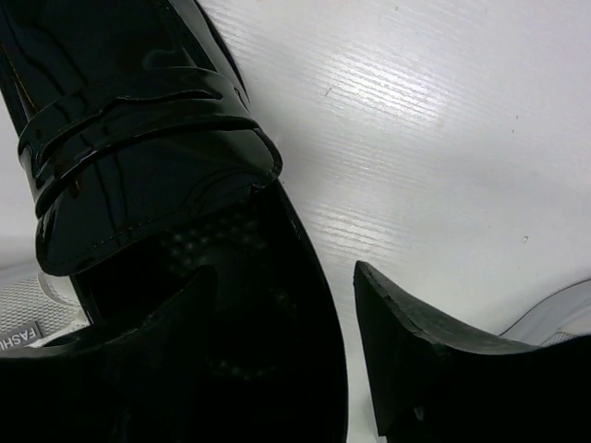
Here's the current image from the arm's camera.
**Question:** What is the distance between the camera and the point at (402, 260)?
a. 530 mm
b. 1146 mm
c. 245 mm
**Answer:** c

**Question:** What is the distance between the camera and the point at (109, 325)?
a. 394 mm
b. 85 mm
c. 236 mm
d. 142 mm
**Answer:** b

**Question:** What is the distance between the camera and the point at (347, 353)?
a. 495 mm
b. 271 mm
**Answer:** b

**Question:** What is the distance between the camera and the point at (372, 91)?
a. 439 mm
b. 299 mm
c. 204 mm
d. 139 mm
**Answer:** c

